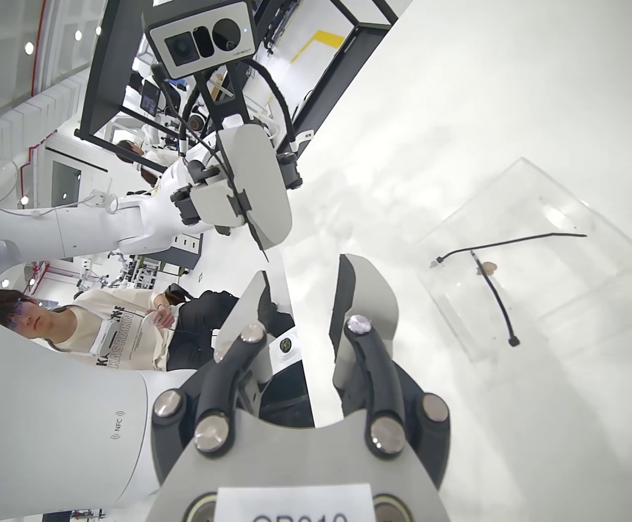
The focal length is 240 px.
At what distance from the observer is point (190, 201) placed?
13.9 centimetres

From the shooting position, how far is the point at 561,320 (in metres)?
0.143

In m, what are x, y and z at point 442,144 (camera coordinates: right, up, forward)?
(0.139, 0.127, 0.245)

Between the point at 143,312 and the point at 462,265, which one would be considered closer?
the point at 462,265

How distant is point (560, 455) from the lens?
0.125 metres

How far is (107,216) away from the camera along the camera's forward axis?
0.357m

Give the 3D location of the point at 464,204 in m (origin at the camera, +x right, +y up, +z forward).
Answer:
(0.139, 0.053, 0.212)

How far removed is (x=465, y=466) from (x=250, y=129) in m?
0.255

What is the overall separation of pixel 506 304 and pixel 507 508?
13.0 cm

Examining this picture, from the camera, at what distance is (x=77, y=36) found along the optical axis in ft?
9.395

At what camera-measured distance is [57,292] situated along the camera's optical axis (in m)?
2.992

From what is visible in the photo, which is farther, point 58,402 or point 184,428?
point 58,402

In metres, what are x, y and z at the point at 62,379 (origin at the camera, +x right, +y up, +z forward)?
(-0.333, -0.154, 0.295)

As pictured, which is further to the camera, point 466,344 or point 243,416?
point 466,344

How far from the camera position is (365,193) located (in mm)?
317

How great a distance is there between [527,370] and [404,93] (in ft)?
1.112

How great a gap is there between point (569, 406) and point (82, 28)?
5.631 metres

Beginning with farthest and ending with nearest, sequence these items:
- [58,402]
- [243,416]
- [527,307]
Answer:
[58,402], [527,307], [243,416]

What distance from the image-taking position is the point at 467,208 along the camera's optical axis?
20.8 cm

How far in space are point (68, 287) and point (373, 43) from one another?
436.0cm

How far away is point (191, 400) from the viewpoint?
70mm

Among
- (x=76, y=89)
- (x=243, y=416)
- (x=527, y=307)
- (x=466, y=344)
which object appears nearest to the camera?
(x=243, y=416)
